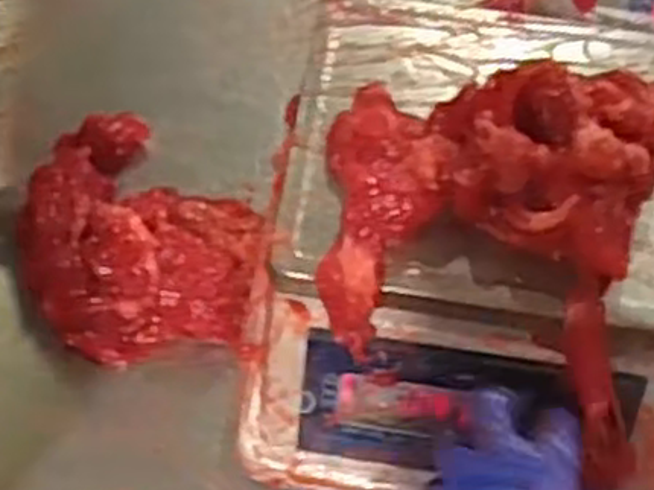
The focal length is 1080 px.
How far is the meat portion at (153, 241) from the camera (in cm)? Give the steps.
Opposite edges: (124, 113), (124, 366)
True span ≈ 15.4 cm
Span in pixels = 366 - 113 = 253 px
Depth = focal length × true span / span in pixels = 1080 × 15.4 / 253 = 65.7 cm
